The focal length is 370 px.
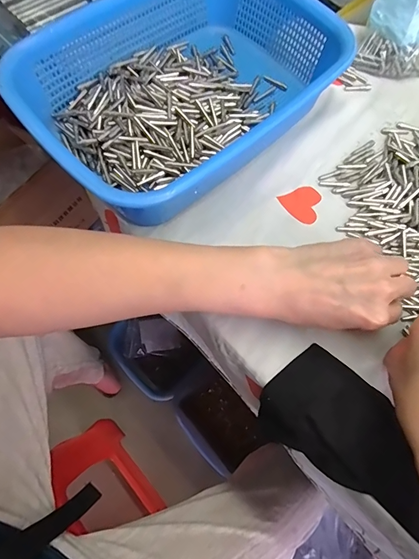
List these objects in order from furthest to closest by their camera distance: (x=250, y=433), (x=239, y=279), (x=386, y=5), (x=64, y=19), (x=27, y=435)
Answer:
(x=250, y=433)
(x=27, y=435)
(x=386, y=5)
(x=64, y=19)
(x=239, y=279)

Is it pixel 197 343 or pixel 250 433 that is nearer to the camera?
pixel 197 343

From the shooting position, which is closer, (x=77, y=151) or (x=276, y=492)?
(x=77, y=151)

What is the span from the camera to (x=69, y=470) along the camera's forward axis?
61.9 centimetres

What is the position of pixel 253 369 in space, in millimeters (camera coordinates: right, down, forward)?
(35, 71, 298)

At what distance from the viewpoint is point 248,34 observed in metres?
0.423

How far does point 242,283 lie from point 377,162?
22.1 centimetres

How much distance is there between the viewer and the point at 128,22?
370 mm

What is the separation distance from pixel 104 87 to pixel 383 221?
0.301 meters

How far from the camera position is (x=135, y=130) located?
1.155ft

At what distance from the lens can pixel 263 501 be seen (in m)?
0.526

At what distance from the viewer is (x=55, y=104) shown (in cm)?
36.8

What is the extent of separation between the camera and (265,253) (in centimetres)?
26.1

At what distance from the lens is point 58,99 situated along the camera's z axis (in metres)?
0.369

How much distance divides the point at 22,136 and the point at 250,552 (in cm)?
87.6

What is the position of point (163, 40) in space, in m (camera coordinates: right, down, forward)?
(-0.051, -0.264, 0.409)

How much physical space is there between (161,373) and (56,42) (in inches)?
32.08

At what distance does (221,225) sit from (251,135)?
3.39 inches

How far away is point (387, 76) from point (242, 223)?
254 mm

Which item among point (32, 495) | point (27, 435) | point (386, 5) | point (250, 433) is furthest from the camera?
point (250, 433)

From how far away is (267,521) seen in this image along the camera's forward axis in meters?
0.505

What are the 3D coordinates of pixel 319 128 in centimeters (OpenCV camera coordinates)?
(11.6, -15.9, 38.6)

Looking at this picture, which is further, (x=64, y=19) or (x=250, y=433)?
(x=250, y=433)
